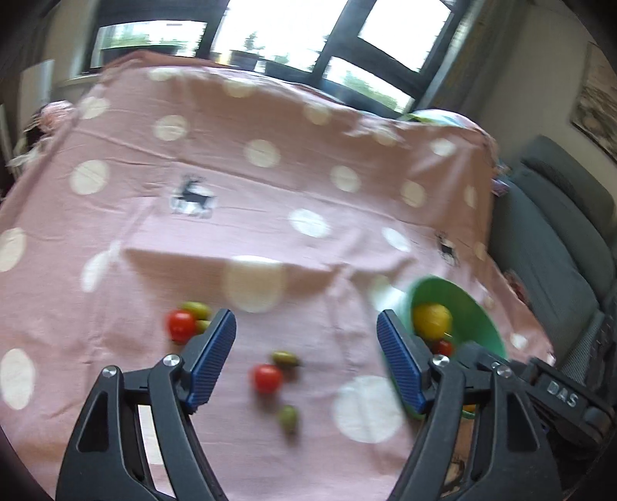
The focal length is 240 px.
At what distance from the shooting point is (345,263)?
1.008 feet

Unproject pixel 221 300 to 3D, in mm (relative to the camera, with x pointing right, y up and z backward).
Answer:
(-93, -51, -235)

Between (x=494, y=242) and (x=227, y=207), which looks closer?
(x=227, y=207)

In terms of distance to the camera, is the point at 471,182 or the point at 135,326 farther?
the point at 471,182

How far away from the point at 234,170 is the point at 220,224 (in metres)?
0.141

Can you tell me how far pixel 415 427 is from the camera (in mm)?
170

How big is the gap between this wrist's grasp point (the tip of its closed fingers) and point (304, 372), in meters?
0.117

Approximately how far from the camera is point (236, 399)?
0.173 m

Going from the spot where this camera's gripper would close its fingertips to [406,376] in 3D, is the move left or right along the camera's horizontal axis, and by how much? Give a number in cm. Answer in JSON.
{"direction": "right", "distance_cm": 3.8}

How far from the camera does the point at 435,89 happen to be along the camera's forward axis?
2.898 feet

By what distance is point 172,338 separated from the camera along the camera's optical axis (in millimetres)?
175

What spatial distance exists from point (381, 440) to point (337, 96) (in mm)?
1417

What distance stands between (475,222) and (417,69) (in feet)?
3.572

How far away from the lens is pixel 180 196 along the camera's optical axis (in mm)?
322

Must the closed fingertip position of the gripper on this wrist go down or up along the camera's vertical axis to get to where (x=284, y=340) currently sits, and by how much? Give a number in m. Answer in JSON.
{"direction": "down", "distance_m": 0.057}

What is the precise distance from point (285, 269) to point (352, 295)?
84 mm

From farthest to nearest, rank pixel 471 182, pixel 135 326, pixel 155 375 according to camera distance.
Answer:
pixel 471 182, pixel 135 326, pixel 155 375

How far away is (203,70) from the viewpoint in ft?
1.292

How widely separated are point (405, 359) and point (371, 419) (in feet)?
0.484

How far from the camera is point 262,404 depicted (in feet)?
0.585

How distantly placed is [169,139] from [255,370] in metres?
0.416

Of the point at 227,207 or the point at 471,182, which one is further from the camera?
the point at 471,182

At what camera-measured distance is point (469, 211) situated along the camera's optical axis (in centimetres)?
54.8

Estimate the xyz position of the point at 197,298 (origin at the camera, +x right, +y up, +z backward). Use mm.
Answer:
(-117, -49, -225)

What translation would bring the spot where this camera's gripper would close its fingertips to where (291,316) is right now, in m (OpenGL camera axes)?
(-0.019, -0.037, -0.124)

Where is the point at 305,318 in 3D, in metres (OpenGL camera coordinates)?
(-0.004, -0.074, -0.256)

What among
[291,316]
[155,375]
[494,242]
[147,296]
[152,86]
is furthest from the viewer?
[494,242]
